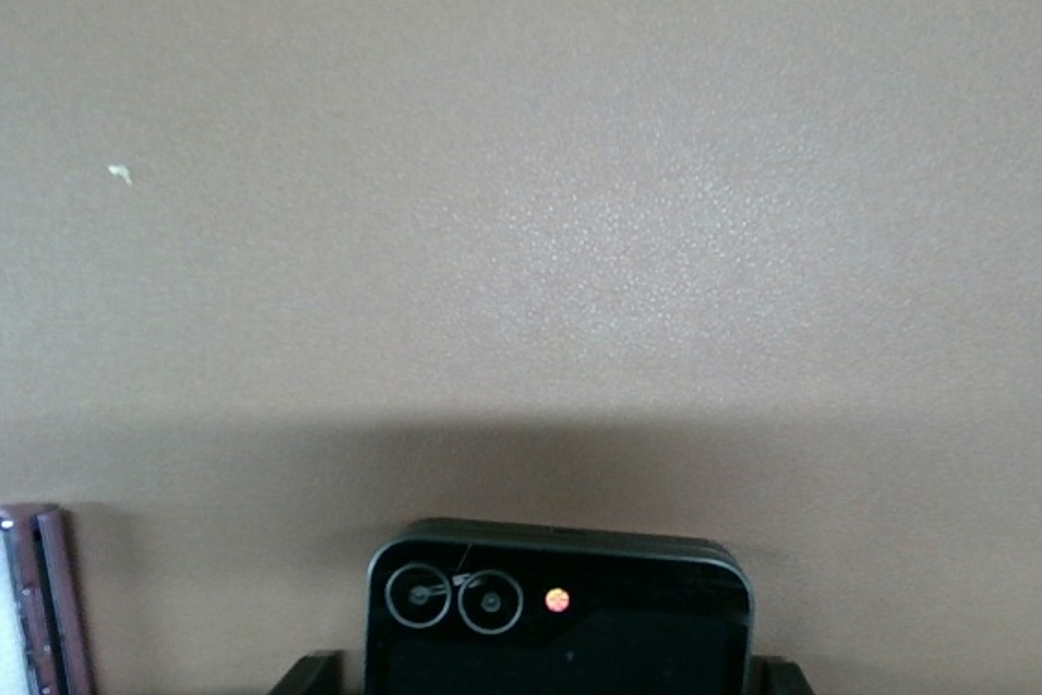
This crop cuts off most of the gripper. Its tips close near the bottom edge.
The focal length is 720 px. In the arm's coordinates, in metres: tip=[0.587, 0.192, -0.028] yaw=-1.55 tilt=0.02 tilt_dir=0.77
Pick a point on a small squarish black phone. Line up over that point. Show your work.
Small squarish black phone: pixel (564, 647)
Spot straight below the gripper: (552, 676)
Offset right in the picture: about 0.005 m
Offset up in the picture: about 0.020 m
Picture right, in the arm's axes = (cos(yaw), sin(yaw)) = (cos(-1.55), sin(-1.55)) = (0.021, -1.000)
Picture up, in the arm's axes = (-sin(yaw), cos(yaw)) = (1.000, 0.021)
Move = offset right * picture right + offset up * picture up = 0.005 * (0.021, -1.000) + 0.020 * (1.000, 0.021) = (0.020, -0.005) m
New position = tip + move = (0.587, 0.192) + (0.020, -0.005) = (0.607, 0.187) m
Length of the move = sqrt(0.020^2 + (-0.005)^2) = 0.021 m
Lined up already (within 0.02 m)? 0.021 >= 0.02, so no
